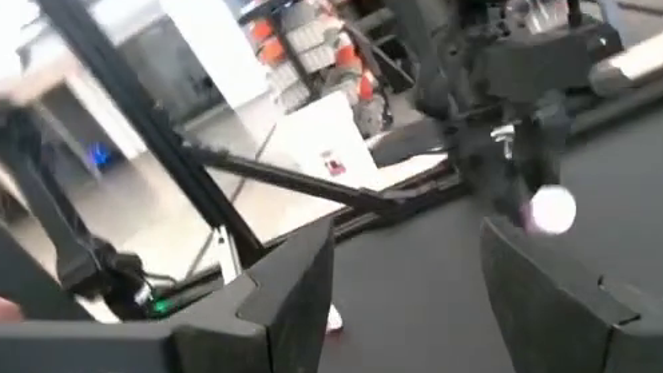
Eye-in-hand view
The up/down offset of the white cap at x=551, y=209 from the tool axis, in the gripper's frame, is 0.08 m down.
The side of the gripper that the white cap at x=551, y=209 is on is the right.
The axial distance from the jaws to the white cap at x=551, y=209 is 0.18 m.
